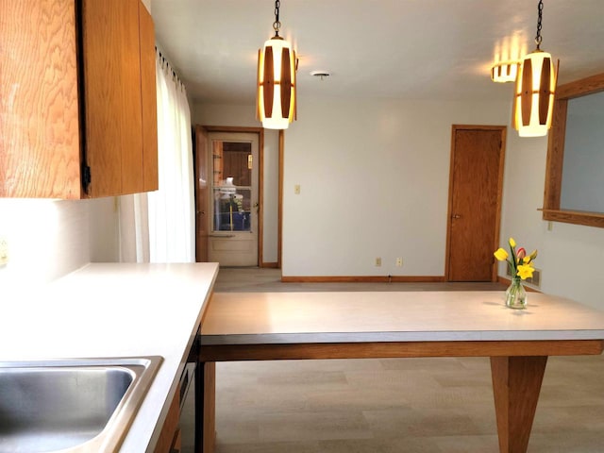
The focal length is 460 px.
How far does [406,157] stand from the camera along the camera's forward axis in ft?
19.6

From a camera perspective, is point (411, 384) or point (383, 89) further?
point (383, 89)

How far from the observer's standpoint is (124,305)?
1587mm

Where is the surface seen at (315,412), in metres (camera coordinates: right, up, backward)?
(0.08, -1.08, -2.69)

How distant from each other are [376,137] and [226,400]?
4.04 metres

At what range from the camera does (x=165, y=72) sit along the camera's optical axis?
356 centimetres

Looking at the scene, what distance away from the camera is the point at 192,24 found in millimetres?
3137

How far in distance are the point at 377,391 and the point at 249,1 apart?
2.52m

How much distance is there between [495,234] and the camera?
6230mm

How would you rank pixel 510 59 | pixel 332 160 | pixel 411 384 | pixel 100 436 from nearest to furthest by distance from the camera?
pixel 100 436, pixel 411 384, pixel 510 59, pixel 332 160

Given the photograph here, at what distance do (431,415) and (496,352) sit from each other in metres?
1.08

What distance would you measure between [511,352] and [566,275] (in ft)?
12.0

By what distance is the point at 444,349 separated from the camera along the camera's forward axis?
1.75 meters

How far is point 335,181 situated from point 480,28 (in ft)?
9.85

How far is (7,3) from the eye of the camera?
1.14 metres

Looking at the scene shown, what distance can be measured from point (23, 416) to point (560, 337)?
179 centimetres

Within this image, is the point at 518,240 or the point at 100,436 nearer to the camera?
the point at 100,436

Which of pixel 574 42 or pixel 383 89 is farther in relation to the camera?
pixel 383 89

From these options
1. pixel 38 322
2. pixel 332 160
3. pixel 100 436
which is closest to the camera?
pixel 100 436

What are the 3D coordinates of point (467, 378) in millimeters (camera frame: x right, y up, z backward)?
(1140, -1049, -3193)

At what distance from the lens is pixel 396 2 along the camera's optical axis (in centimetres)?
270

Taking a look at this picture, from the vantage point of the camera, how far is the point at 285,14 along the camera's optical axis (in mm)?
2918

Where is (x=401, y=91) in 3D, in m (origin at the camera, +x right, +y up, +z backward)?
(1.14, 1.56, -5.33)
